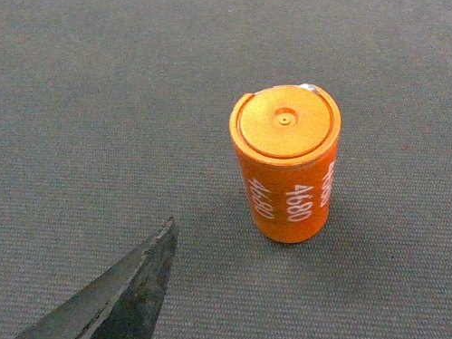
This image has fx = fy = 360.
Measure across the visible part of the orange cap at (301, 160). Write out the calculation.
Physical span ≈ 4.2 cm
Endpoints: (242, 176), (336, 151)
Span in pixels = sqrt((336 - 242)^2 + (176 - 151)^2) = 97 px
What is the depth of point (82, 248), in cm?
20.7
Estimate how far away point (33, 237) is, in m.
0.21
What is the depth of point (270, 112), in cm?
15.6
